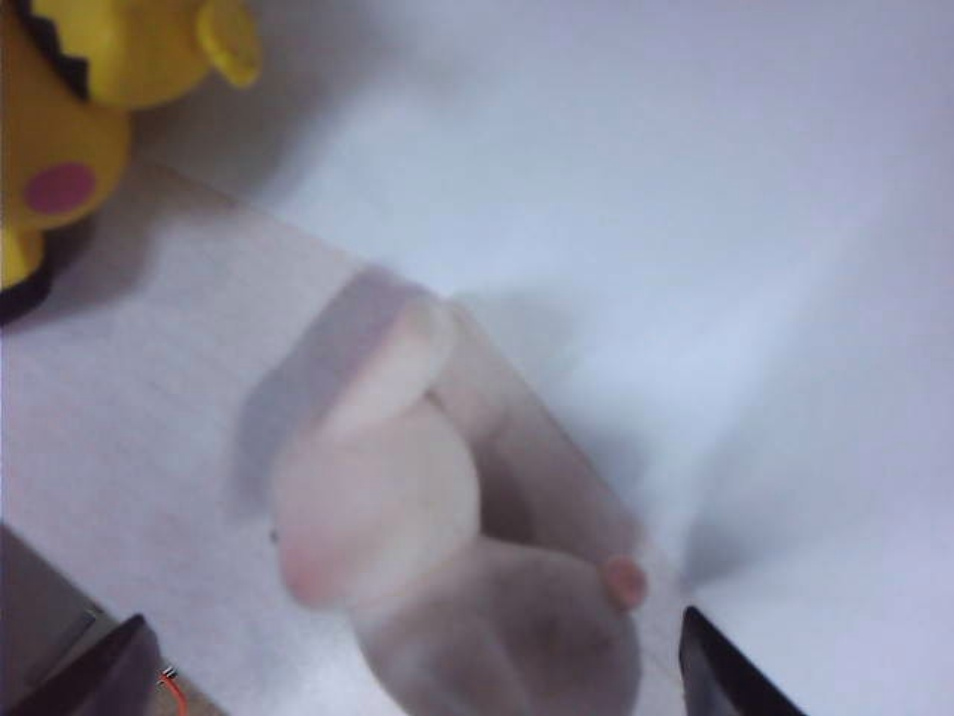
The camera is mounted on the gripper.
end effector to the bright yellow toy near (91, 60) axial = 2 centimetres
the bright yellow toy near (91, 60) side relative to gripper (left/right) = left
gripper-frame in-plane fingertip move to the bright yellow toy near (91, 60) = 4 centimetres left, 7 centimetres up
